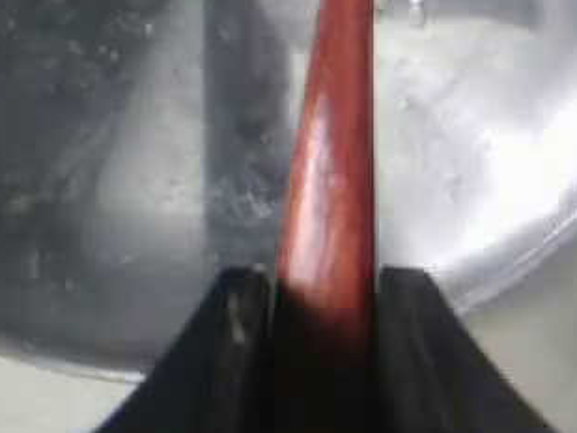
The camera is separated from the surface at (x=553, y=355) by 22.0 cm.
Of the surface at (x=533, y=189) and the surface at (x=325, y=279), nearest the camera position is the surface at (x=325, y=279).
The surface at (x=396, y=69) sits 18.2 cm from the camera.
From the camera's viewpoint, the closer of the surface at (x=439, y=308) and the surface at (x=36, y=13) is the surface at (x=439, y=308).
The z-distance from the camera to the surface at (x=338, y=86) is 11.2 cm.
